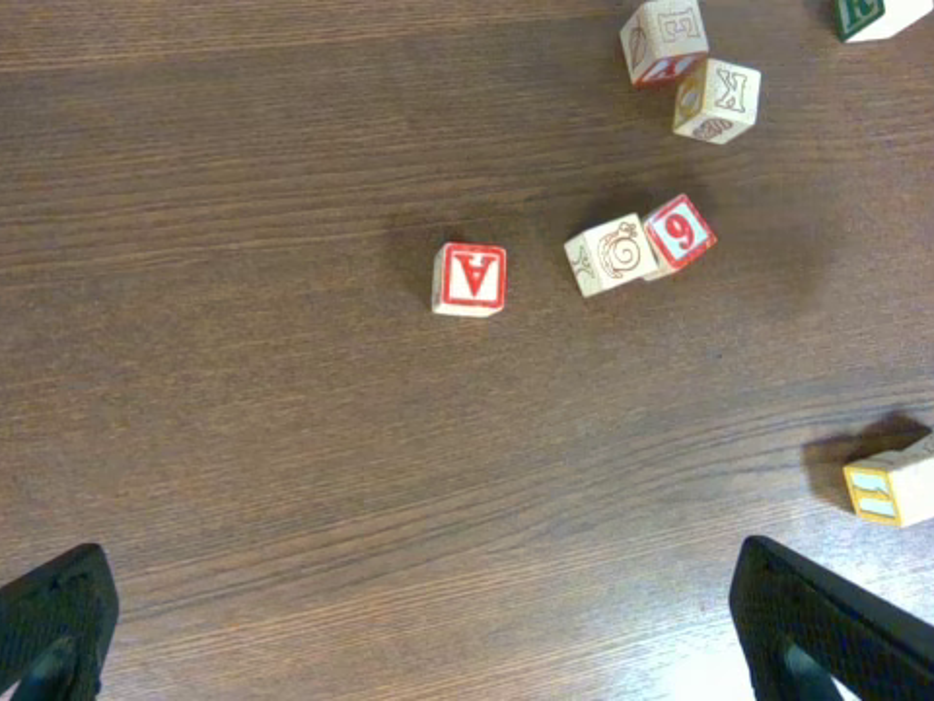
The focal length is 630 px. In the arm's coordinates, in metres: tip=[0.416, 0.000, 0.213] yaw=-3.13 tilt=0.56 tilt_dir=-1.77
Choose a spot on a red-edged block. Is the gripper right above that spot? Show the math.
Red-edged block: pixel (471, 265)
Going straight down, the gripper lands at: (367, 461)
Offset right in the image ≈ 0.045 m
Offset up in the image ≈ 0.093 m
Image right, in the arm's axes = (cos(yaw), sin(yaw)) = (cos(-3.13), sin(-3.13)) = (-1.000, -0.012)
Image up, in the arm's axes = (-sin(yaw), cos(yaw)) = (0.012, -1.000)
Move = offset right × image right + offset up × image up = 0.045 × (-1.000, -0.012) + 0.093 × (0.012, -1.000) = (-0.044, -0.094) m
Target = tip + move = (0.416, 0.000) + (-0.044, -0.094) = (0.372, -0.094) m
Distance to move = √((-0.044)² + (-0.094)²) = 0.104 m
Lined up (within 0.02 m)? 0.104 ≥ 0.02, so no
